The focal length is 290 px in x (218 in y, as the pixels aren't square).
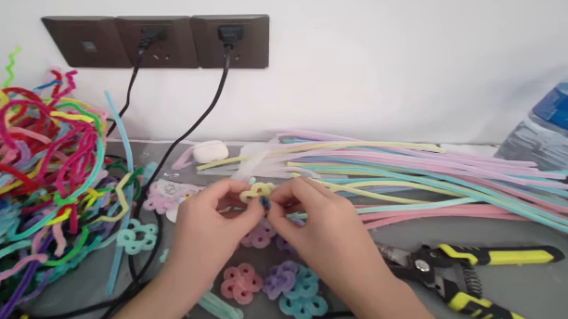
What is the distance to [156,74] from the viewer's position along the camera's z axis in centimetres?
34.6

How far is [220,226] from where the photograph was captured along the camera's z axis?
11.01 inches

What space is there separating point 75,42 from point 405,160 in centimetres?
44.4

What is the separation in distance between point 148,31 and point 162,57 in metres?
0.047

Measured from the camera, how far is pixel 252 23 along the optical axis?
269 millimetres

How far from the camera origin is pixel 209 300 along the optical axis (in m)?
0.311

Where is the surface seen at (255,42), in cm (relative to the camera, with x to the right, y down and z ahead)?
(-3.0, -17.1, 29.2)

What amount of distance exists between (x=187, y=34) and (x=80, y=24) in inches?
4.65

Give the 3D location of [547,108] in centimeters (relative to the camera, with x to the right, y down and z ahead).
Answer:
(28.4, -7.8, 35.0)

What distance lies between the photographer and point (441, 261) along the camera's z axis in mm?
349

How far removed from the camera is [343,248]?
267mm

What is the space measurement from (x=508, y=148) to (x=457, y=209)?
5.63 inches

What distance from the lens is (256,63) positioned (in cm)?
31.8

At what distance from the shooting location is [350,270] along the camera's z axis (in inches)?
10.53

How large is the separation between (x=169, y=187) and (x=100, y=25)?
26.7cm

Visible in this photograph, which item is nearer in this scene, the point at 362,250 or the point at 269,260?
the point at 362,250

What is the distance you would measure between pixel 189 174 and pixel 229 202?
103 millimetres

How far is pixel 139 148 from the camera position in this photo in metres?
0.395

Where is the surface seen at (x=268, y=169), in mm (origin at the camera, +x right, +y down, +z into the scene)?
(-23, 15, 410)
